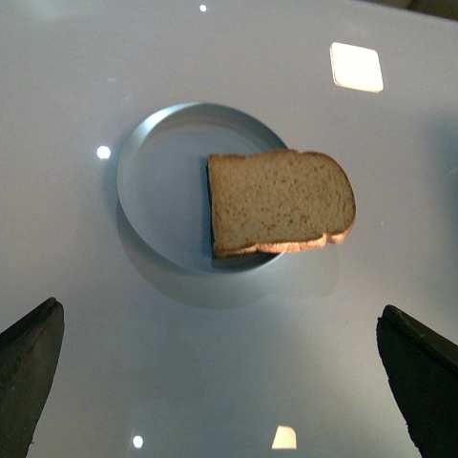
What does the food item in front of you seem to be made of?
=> Baked bread
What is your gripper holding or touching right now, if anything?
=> The gripper doesn't appear to be holding or touching anything.
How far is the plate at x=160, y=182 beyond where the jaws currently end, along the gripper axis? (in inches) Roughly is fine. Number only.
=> 12
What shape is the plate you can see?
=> Round
